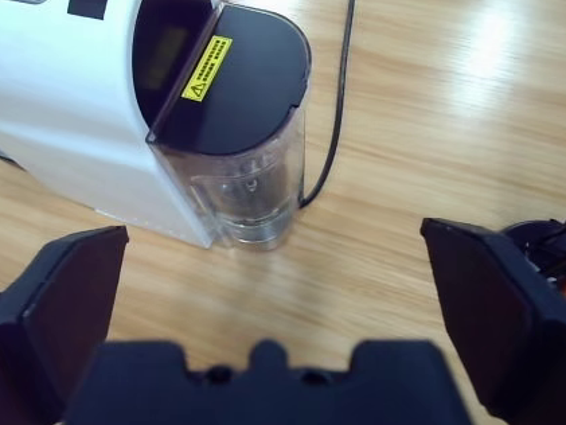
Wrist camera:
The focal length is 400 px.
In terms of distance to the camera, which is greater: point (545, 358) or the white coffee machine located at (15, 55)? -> the white coffee machine located at (15, 55)
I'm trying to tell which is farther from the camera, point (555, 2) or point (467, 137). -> point (555, 2)
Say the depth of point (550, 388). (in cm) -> approx. 7.4cm
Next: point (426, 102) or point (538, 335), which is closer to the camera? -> point (538, 335)
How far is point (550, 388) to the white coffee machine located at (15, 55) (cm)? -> approx. 25.1cm
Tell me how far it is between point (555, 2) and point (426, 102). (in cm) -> approx. 20.4cm
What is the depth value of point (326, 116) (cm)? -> approx. 42.2cm
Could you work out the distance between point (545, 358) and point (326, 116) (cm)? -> approx. 36.8cm
